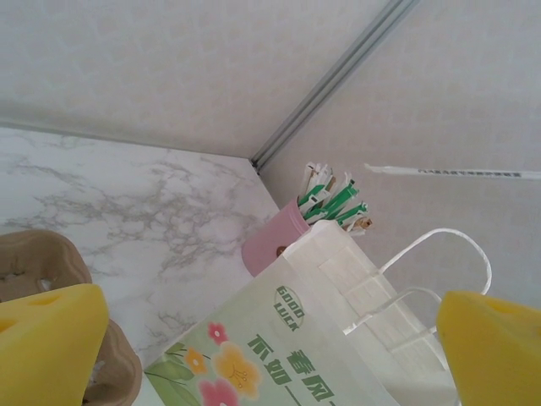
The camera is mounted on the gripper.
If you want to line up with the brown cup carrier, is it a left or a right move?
left

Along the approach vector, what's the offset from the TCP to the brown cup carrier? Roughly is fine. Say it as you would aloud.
twenty-two centimetres

